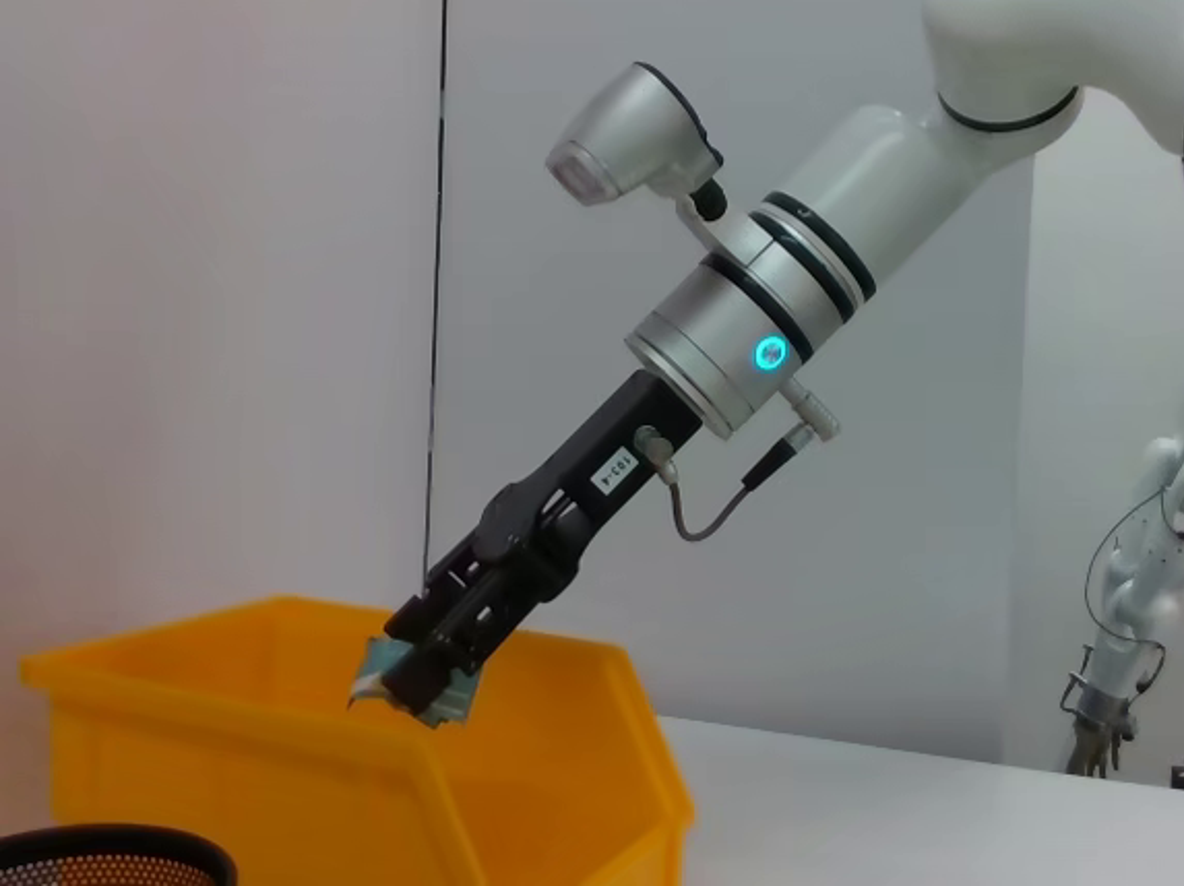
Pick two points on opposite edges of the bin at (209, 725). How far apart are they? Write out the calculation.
Real size ≈ 22.6 cm
Edges: (52, 741), (664, 741)
Size in the image = 664 − 52 = 612 px
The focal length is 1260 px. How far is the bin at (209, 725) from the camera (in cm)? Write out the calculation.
Distance = focal length × real size / size in the image = 1260 × 22.6 / 612 = 46.5 cm
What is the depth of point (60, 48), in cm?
54.0
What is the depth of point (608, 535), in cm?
85.8
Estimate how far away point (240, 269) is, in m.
0.671
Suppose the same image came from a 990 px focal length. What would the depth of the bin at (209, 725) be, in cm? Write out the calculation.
Distance = focal length × real size / size in the image = 990 × 22.6 / 612 = 36.6 cm
